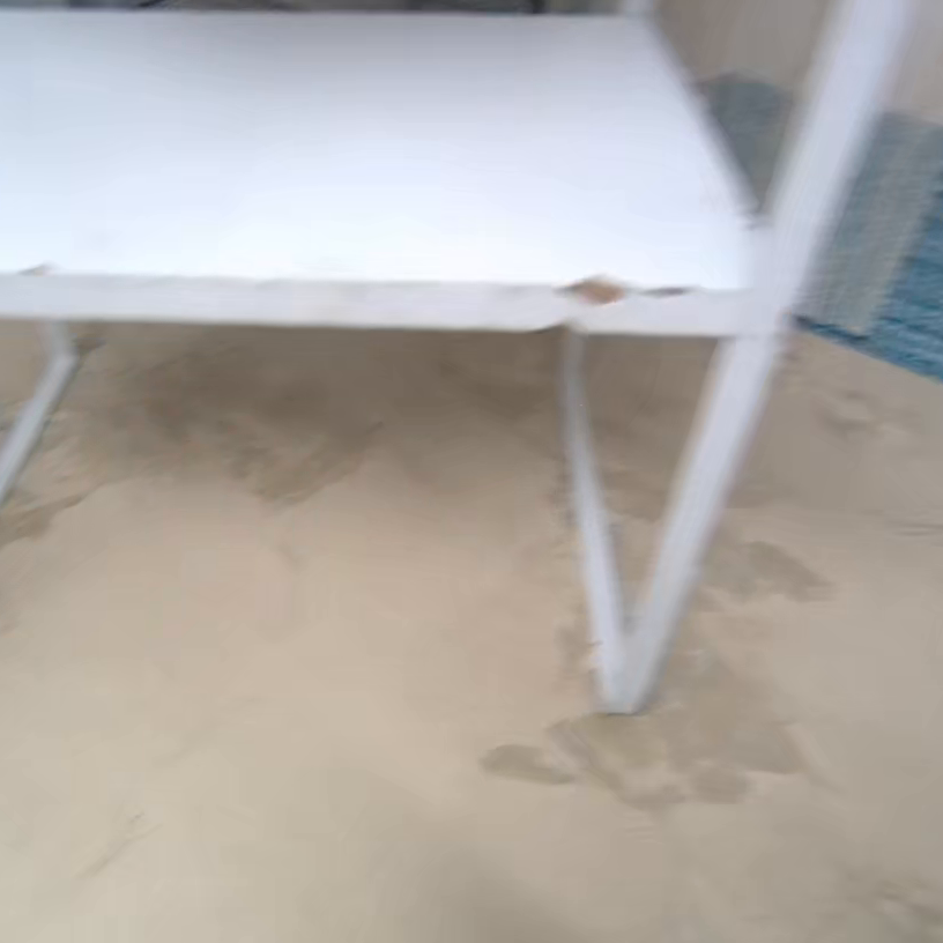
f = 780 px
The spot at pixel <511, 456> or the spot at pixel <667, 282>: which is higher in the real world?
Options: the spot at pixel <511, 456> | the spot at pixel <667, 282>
the spot at pixel <667, 282>
